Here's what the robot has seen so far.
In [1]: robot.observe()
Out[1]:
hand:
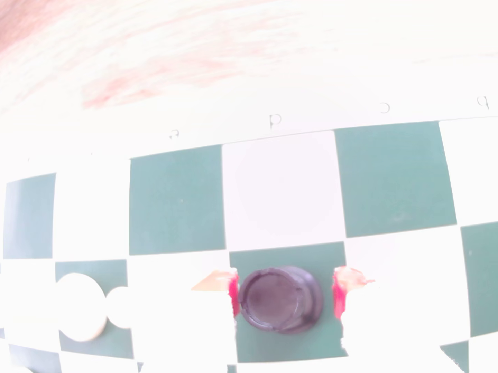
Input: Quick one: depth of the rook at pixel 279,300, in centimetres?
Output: 10.3
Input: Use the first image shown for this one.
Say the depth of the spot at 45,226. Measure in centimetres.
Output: 15.4
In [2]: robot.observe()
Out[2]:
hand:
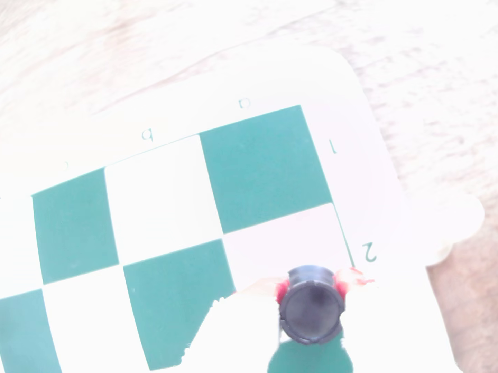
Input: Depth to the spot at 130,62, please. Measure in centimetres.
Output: 16.3
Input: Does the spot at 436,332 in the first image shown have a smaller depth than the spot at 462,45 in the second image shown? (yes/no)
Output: yes
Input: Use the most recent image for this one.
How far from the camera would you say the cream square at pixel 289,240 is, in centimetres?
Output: 13.4
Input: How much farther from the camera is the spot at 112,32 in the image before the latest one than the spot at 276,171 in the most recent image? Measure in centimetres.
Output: 3.3
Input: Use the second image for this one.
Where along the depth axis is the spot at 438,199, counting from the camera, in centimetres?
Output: 13.3
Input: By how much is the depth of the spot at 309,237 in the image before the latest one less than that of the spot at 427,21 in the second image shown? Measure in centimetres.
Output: 2.4
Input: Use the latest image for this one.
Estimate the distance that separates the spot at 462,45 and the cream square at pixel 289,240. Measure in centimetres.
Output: 10.8
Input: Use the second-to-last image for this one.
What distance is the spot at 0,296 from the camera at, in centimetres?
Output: 15.1
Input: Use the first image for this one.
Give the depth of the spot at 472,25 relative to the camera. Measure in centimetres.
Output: 13.9
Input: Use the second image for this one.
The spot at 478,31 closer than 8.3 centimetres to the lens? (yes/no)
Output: no
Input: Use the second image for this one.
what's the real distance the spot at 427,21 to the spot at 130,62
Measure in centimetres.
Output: 12.5
